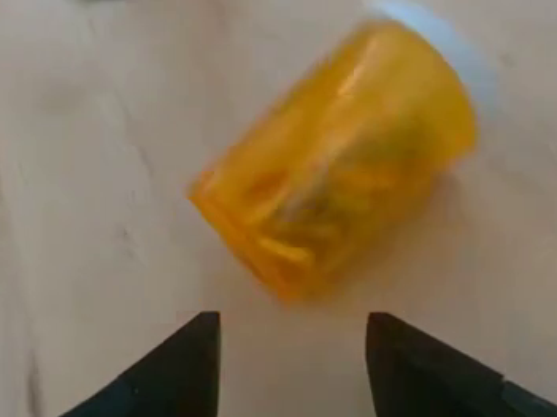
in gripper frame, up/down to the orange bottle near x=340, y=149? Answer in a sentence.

The orange bottle near x=340, y=149 is 1.5 inches up.

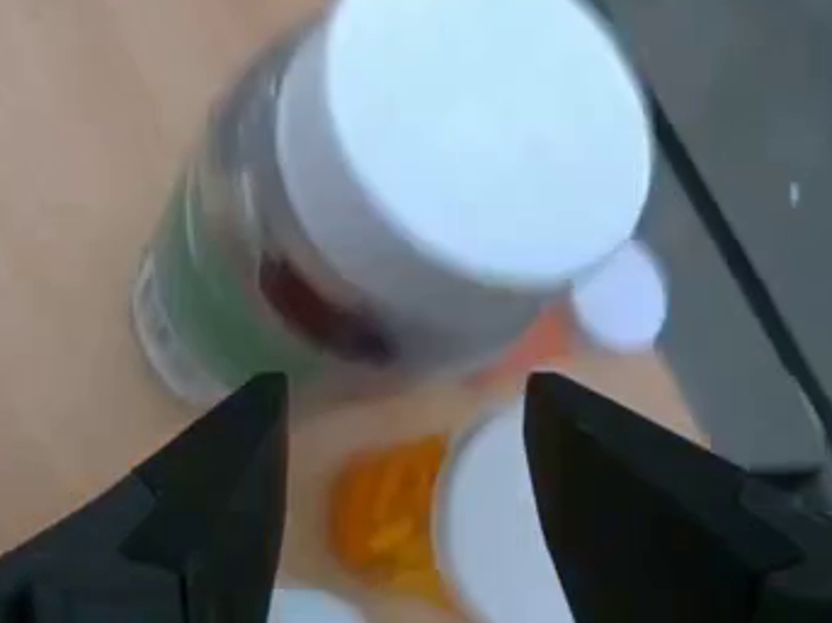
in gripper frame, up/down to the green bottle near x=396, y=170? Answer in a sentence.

The green bottle near x=396, y=170 is 1.4 inches up.

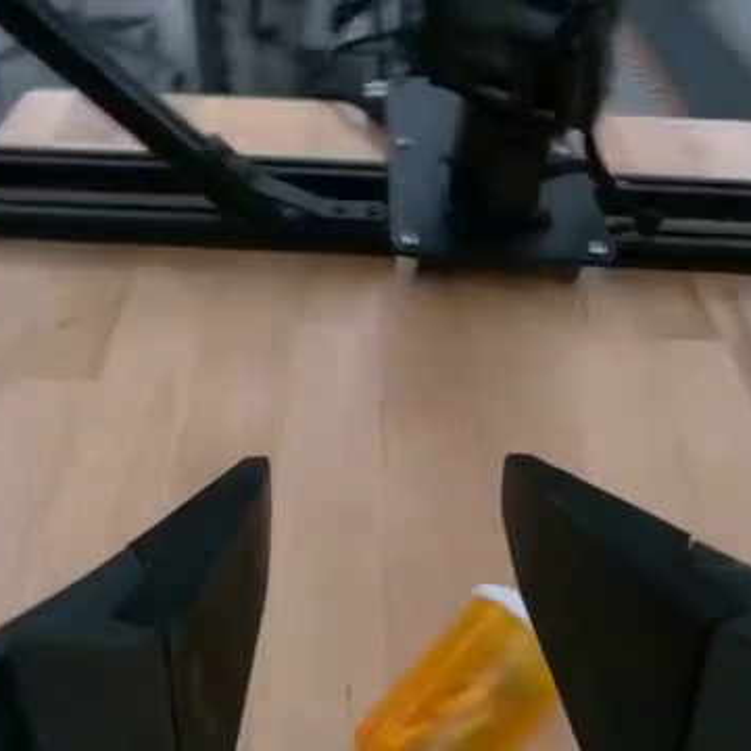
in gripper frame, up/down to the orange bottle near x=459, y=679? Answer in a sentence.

The orange bottle near x=459, y=679 is 4.3 inches down.

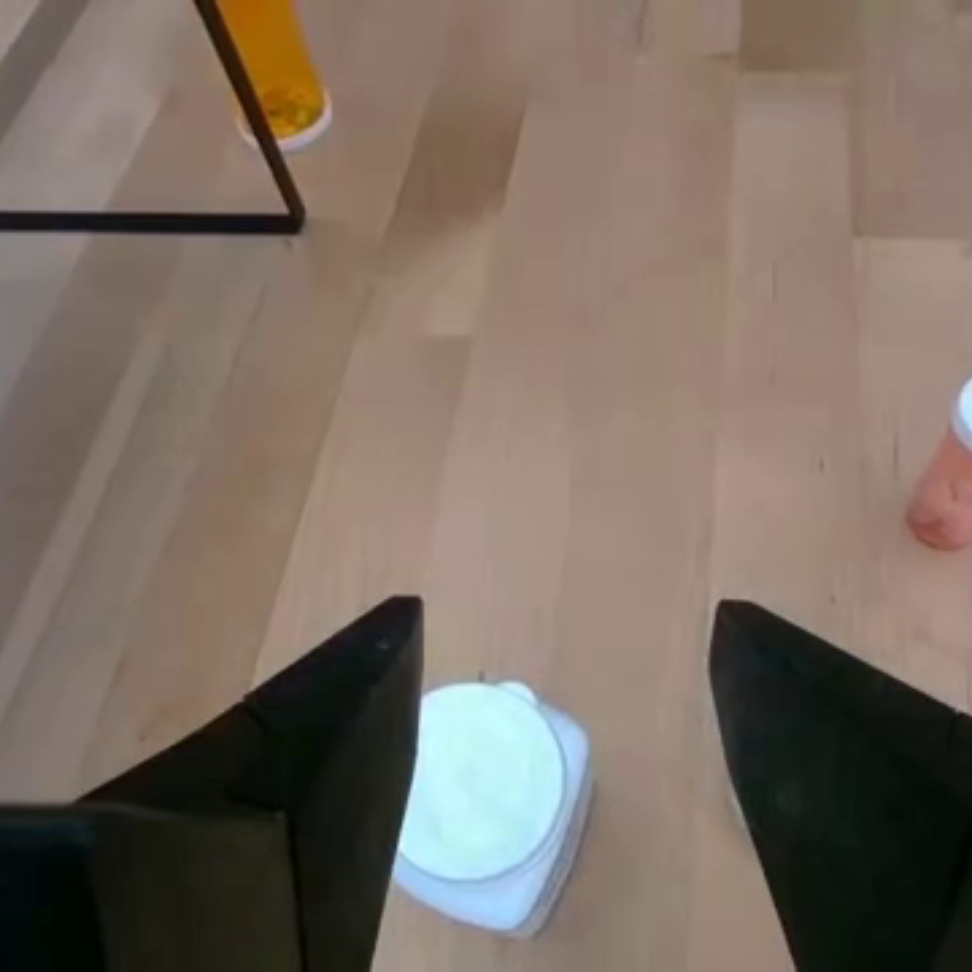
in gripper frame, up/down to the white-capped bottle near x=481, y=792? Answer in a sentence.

The white-capped bottle near x=481, y=792 is 2.4 inches down.

